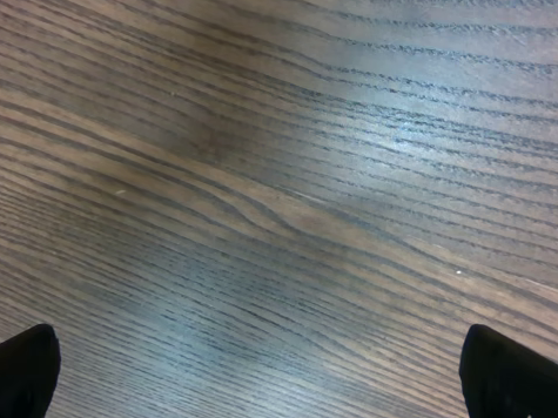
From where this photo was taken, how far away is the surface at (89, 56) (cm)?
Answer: The camera is 15.0 cm from the surface at (89, 56).
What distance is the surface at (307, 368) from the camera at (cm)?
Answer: I'd say 18.2 cm.
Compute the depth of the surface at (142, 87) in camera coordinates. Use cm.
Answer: Approximately 15.3 cm.
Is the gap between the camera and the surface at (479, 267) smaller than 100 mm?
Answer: no
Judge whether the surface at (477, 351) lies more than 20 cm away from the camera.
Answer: no
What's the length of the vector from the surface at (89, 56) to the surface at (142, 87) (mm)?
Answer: About 25 mm, straight-line.
